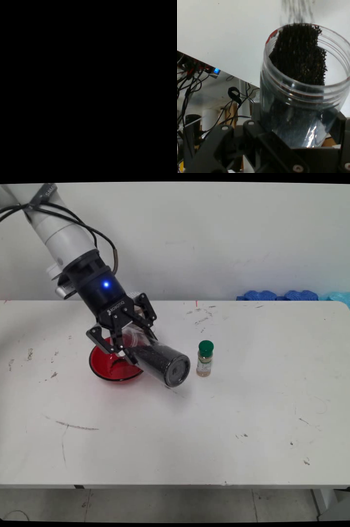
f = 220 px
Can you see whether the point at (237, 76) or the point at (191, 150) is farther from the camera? the point at (191, 150)
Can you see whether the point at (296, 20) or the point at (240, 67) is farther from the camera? the point at (240, 67)
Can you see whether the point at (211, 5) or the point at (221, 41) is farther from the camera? the point at (221, 41)
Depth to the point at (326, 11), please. 333 mm
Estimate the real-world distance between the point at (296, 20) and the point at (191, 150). 430 mm
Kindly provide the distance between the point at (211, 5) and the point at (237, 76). 194 mm
